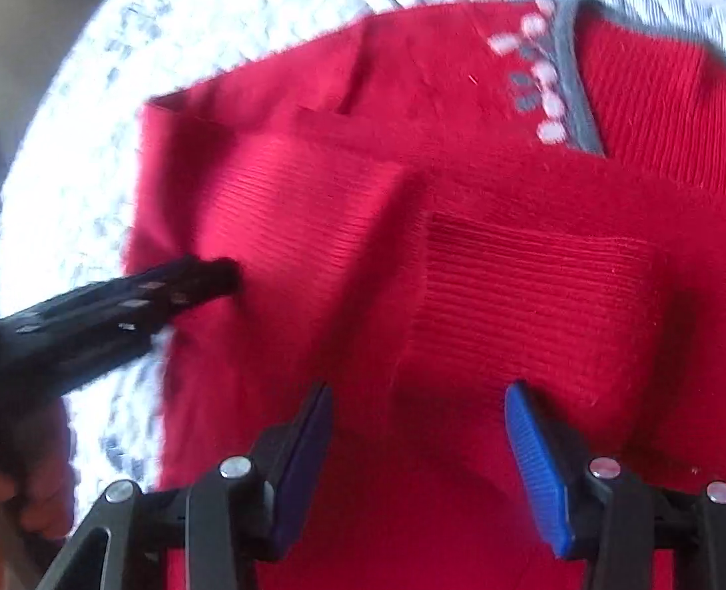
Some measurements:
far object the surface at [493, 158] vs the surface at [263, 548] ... the surface at [493, 158]
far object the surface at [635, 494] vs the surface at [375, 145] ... the surface at [375, 145]
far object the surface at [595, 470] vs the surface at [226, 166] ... the surface at [226, 166]
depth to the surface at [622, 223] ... 5 inches
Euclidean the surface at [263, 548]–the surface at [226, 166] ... 8 inches
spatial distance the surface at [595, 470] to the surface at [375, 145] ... 6 inches
